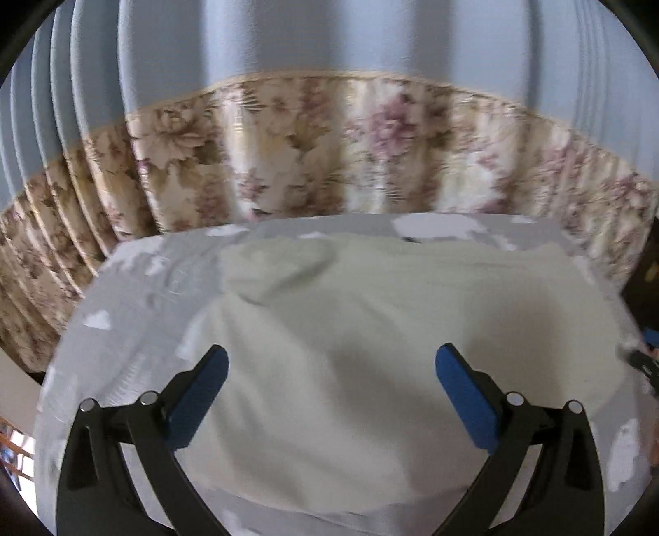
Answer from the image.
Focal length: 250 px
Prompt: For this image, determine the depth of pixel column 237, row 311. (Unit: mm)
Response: Roughly 281mm

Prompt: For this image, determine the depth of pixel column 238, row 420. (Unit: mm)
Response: Roughly 188mm

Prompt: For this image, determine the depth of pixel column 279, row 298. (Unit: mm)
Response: Roughly 295mm

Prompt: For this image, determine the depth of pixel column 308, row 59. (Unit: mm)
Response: Roughly 309mm

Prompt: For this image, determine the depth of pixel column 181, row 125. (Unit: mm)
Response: Roughly 359mm

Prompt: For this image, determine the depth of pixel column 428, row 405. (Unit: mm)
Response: Roughly 192mm

